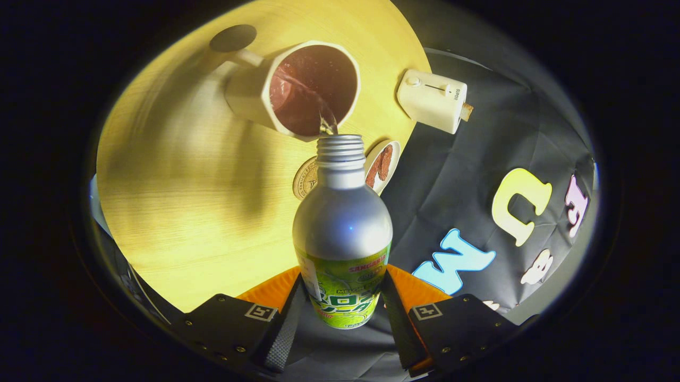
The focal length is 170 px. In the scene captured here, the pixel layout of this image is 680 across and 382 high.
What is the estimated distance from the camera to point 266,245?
0.279m

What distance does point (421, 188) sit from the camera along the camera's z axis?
0.633m

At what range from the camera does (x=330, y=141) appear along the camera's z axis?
83 mm

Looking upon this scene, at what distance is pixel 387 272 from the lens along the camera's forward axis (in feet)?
0.408

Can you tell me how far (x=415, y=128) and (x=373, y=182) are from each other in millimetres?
399

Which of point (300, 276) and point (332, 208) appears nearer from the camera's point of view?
point (332, 208)

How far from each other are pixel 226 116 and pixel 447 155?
0.697 metres

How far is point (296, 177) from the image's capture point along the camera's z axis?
0.260m

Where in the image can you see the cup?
(265,90)

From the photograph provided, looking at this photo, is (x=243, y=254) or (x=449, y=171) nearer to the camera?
(x=243, y=254)

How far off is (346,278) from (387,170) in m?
0.434

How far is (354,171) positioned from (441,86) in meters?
0.380

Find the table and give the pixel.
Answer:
[180, 201]

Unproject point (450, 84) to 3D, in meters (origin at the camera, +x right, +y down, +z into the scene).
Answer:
(0.236, -0.288, 0.245)

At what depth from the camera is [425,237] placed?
62.8 centimetres

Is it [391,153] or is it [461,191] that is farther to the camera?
[461,191]

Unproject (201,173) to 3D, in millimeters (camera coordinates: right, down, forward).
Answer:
(-156, -31, 142)

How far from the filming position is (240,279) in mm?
256

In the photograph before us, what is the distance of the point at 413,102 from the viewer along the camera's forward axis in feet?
1.053
